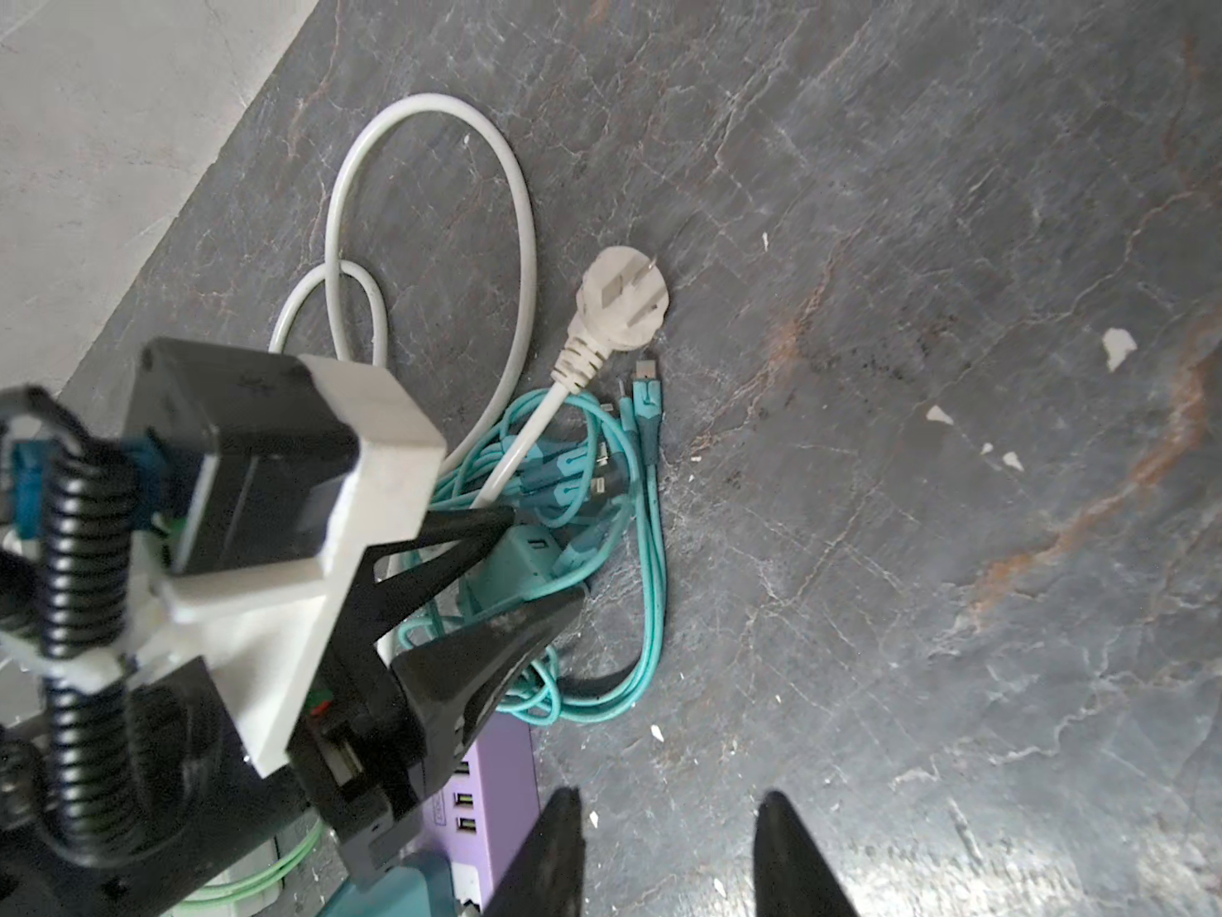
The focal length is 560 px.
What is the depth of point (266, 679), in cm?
12.7
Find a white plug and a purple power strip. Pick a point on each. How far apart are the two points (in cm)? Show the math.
White plug: pixel (623, 298), depth ~ 21.8 cm
Purple power strip: pixel (480, 815), depth ~ 22.7 cm
Offset across the image ~ 20.3 cm
Depth offset = 22.7 - 21.8 = 0.9 cm
Straight-line distance = sqrt(offset across the image**2 + depth offset**2) = sqrt(20.3**2 + 0.9**2) = 20.3 cm
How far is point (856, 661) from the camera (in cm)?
18.7
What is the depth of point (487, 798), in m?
0.23
